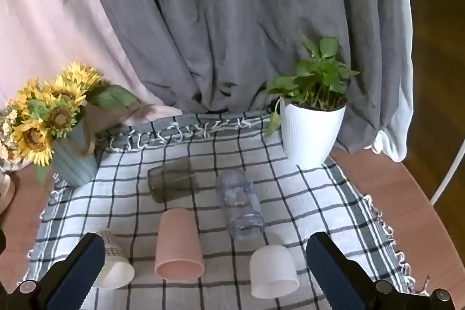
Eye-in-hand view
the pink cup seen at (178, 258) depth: 32.3 centimetres.
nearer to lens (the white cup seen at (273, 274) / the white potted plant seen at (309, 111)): The white cup.
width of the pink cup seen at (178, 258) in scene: 6.6 centimetres.
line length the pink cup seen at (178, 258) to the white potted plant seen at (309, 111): 33.3 centimetres.
